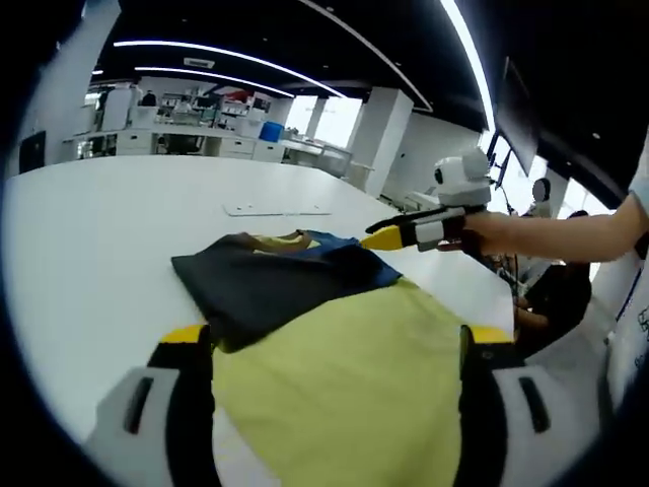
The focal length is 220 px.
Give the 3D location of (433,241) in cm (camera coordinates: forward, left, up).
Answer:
(22.4, -11.3, -0.3)

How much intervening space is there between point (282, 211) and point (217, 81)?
6.753m

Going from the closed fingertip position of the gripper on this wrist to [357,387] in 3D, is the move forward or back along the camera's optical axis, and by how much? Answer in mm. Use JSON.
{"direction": "forward", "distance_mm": 45}

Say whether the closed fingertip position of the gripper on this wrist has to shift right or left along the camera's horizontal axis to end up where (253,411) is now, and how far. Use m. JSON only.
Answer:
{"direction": "left", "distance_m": 0.060}

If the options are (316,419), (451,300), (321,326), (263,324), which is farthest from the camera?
(451,300)

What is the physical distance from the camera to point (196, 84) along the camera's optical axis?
3.952m

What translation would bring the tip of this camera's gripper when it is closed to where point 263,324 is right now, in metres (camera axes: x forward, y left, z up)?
(0.077, 0.070, -0.037)

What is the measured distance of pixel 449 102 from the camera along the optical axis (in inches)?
132.39

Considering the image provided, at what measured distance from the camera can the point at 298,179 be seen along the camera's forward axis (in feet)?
2.724

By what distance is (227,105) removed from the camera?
4.766m

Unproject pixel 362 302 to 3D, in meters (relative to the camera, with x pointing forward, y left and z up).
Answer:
(0.291, -0.041, -0.089)

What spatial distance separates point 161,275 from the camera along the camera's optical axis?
199 mm

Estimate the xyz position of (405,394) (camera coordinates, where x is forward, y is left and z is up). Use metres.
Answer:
(0.170, -0.074, -0.160)

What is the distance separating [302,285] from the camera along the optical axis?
279mm

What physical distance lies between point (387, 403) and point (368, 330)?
0.328ft

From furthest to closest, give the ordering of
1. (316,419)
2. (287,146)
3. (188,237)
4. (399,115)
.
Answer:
(399,115) → (287,146) → (188,237) → (316,419)

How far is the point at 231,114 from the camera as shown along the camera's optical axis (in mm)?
4942

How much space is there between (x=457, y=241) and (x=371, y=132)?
4.340m

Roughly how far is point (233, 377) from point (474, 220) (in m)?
0.301

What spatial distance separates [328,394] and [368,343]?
86mm

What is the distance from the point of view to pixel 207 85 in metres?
4.205

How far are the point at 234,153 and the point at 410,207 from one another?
8.254 feet

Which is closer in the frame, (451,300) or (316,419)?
(316,419)

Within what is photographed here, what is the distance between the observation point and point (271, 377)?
6.03 inches

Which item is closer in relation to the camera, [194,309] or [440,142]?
[194,309]

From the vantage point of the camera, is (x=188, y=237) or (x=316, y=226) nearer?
(x=188, y=237)

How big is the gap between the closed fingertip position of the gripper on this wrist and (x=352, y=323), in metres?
0.138
